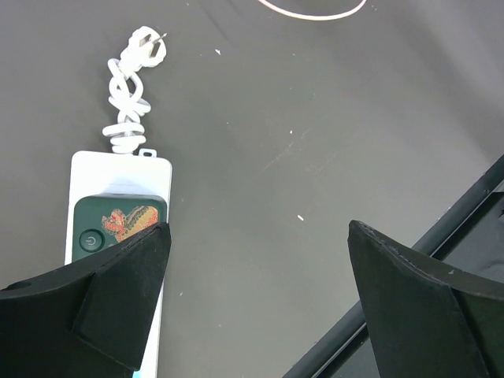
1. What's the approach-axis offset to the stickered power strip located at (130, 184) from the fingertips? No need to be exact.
To be level with the stickered power strip located at (130, 184), the gripper must still advance 86 millimetres.
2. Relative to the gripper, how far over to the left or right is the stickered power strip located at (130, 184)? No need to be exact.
The left/right gap between the gripper fingers and the stickered power strip located at (130, 184) measures 107 millimetres to the left.
